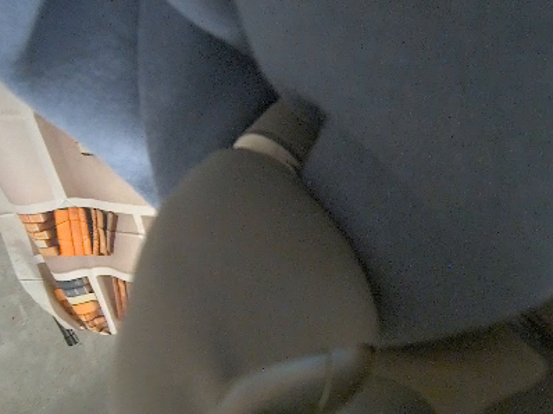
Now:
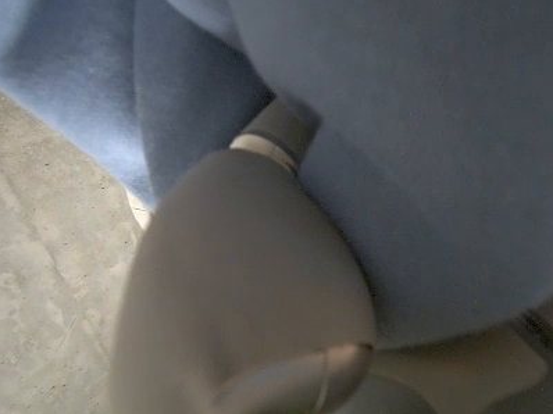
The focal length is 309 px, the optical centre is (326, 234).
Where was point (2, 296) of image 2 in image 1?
out of view
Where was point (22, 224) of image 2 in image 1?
out of view
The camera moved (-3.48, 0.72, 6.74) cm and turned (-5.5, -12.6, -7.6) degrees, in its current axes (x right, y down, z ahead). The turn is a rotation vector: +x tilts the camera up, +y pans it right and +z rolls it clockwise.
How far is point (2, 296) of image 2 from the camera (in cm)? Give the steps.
Same point in image 1: out of view, so can't triangulate
Estimated depth: about 74.8 cm
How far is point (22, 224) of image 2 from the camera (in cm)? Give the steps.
Same point in image 1: out of view, so can't triangulate
Estimated depth: about 76.6 cm
